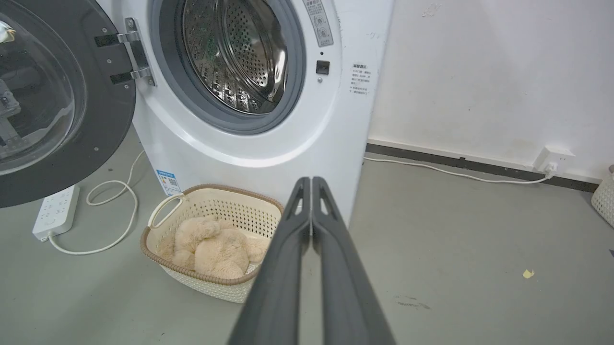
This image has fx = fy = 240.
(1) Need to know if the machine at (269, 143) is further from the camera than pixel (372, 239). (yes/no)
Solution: no
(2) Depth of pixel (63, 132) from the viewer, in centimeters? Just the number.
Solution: 45.7
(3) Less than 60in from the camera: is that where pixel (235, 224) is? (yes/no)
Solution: yes
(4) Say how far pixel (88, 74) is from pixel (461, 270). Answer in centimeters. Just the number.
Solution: 98.4
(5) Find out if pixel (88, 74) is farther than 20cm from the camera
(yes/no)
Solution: yes
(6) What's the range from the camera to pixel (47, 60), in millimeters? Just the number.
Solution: 391
